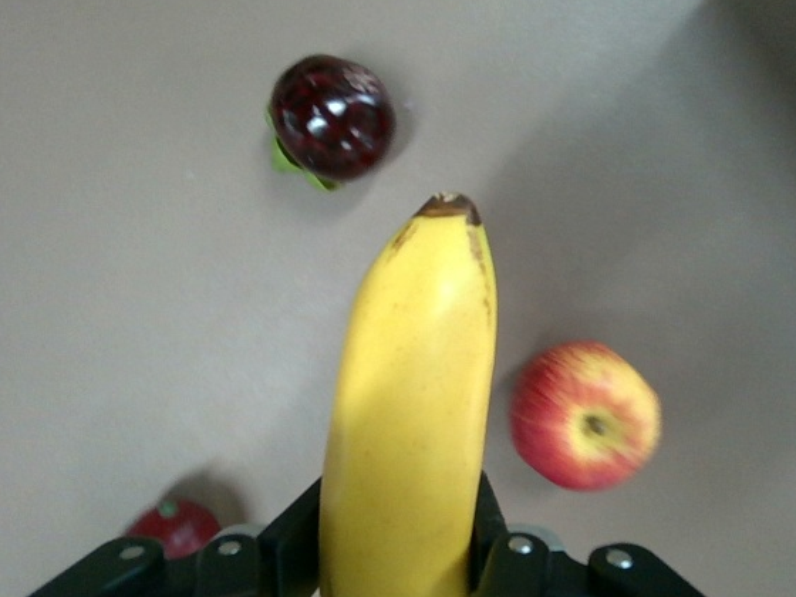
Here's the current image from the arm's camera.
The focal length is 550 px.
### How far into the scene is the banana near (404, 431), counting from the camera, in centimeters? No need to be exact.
Depth: 12cm.

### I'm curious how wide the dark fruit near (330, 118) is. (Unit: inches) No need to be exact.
About 2in, judging by the image.

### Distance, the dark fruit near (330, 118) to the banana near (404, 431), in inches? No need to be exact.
I get 7in.

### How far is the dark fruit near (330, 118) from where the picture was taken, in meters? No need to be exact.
Estimated at 0.25m.

